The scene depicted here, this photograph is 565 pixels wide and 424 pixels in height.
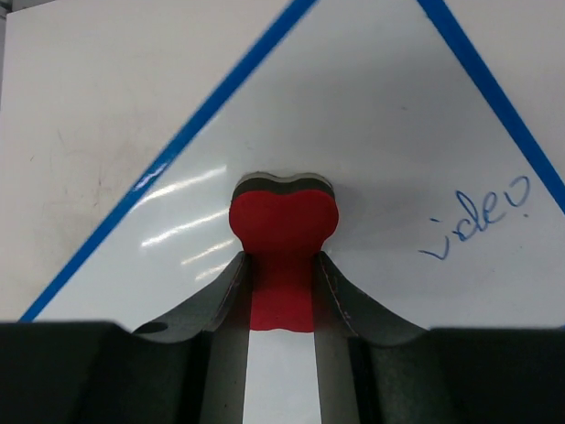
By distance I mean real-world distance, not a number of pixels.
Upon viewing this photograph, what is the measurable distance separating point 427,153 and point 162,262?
12.7 cm

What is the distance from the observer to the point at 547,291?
6.53 inches

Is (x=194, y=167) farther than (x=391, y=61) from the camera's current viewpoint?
Yes

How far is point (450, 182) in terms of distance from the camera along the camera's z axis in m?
0.143

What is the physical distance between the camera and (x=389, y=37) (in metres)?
0.118

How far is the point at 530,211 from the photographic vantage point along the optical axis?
0.482ft

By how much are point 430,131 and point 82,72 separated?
0.465 metres

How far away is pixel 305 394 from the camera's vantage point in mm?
216

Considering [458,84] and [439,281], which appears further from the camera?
[439,281]

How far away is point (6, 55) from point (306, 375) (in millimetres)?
645

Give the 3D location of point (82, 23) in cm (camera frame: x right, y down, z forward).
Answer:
(-25.2, -23.8, 45.3)

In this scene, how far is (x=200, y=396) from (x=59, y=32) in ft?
1.878

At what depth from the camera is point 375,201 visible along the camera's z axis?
0.489 feet

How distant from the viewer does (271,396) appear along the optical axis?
21.7 centimetres

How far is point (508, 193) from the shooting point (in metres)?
0.143

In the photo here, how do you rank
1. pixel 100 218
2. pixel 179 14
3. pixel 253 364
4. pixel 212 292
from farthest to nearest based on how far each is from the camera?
pixel 100 218 > pixel 179 14 > pixel 253 364 > pixel 212 292

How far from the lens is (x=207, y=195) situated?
0.152m

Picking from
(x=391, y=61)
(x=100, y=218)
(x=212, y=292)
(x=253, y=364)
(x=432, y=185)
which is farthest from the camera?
(x=100, y=218)

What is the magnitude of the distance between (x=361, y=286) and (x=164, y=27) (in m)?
0.352

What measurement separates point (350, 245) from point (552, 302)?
0.105 metres

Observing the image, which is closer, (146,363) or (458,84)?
(146,363)

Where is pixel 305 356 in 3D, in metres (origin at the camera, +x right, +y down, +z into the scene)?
(0.013, 0.083, 0.202)

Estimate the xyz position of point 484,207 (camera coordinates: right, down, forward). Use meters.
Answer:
(0.084, -0.002, 0.147)
